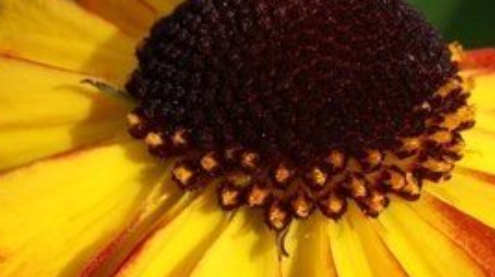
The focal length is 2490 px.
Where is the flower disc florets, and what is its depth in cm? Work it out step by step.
Pixel: (298, 93)
Edges: (135, 74), (471, 115)
Apparent size = √((471 - 135)² + (115 - 74)²) = 338 px
Physical size ≈ 2.2 cm
Distance from the camera = focal length × physical size / apparent size = 2490 × 2.2 / 338 = 16.2 cm
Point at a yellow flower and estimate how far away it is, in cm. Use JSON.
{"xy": [287, 209], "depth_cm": 16.1}
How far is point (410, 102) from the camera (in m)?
0.163
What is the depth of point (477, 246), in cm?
16.3
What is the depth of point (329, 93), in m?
0.161
